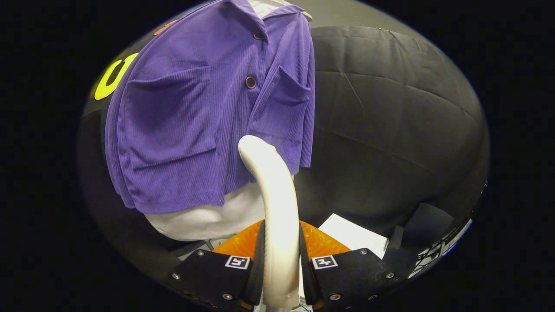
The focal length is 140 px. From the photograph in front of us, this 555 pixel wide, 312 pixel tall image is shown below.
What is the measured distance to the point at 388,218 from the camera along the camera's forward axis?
19.46 inches

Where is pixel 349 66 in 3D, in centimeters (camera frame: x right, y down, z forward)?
(34.3, -54.8, 49.7)

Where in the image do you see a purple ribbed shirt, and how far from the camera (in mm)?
[195,121], 134 mm

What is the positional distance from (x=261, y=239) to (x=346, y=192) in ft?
2.074

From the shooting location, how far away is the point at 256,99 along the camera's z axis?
176mm

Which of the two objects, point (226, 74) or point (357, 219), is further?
point (357, 219)

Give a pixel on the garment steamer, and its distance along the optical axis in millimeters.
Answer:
(277,208), 117 millimeters

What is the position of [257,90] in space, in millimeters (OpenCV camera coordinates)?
(-32, -113, 172)

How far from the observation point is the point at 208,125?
142 mm

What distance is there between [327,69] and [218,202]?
814mm

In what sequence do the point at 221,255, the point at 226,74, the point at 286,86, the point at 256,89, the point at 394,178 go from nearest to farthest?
the point at 221,255 → the point at 226,74 → the point at 256,89 → the point at 286,86 → the point at 394,178

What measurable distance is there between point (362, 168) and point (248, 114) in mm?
571

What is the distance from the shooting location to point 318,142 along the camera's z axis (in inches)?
27.50

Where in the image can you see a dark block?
[427, 223]

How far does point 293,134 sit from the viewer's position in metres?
0.260

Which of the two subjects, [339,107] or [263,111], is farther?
[339,107]

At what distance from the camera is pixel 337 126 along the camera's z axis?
0.611 metres

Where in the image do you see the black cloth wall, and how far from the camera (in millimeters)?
[390, 117], 435 millimeters

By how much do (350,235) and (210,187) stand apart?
0.654 m

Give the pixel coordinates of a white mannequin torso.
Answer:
(208, 219)

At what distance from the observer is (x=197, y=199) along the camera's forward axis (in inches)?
6.05

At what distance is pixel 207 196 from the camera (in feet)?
0.519
